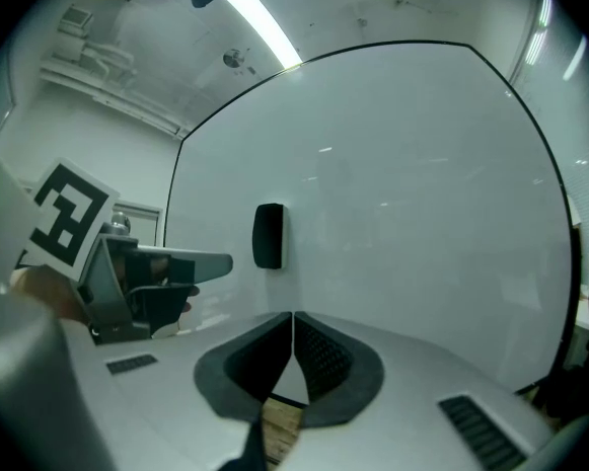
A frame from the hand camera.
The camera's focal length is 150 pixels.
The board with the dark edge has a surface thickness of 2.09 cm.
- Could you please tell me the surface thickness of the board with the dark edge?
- The board's surface thickness is 2.09 cm.
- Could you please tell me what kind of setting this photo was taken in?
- An indoor room with a whiteboard
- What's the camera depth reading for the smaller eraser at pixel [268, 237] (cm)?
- 24.6 centimetres
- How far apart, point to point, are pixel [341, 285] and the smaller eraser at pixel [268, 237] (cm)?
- 13.6 centimetres
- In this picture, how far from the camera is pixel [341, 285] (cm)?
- 21.8 centimetres
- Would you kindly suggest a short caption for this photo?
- Grippers facing a whiteboard
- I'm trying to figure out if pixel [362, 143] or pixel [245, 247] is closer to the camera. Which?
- pixel [362, 143]
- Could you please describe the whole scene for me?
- A wide-angle view shows a large, blank white board with a dark edge, and a black and white block, which looks like an eraser, on its surface. The camera's own gripper with black fingertips is at the bottom, and another gripper device with a square black and white marker is on the left, with a hand partly visible behind it. Bright strip lights and pipework can be seen overhead.
